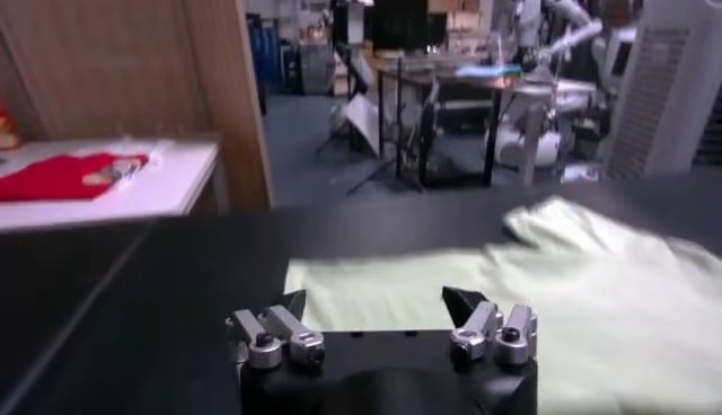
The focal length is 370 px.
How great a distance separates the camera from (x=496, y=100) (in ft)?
7.725

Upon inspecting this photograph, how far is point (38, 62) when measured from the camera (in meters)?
1.093

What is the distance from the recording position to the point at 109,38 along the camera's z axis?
44.95 inches

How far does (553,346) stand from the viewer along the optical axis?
1.124 feet

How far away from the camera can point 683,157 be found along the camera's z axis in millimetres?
1177

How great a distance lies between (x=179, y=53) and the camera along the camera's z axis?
4.073 ft

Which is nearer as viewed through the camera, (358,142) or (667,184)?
(667,184)

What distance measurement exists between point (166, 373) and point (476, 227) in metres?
0.437

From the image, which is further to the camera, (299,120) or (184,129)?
(299,120)

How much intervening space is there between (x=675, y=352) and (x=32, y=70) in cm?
157.3

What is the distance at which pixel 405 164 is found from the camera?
2737 mm

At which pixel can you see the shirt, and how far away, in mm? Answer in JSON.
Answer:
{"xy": [564, 282], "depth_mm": 433}

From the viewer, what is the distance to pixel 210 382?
32.9 cm

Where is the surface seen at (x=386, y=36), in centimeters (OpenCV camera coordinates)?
(14.3, -99.9, 214.6)

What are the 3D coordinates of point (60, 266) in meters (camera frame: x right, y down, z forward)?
(-0.408, 0.079, 0.496)

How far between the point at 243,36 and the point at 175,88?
0.543m

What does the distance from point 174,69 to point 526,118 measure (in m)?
2.627

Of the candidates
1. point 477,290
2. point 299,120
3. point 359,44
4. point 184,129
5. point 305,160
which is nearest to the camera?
point 477,290
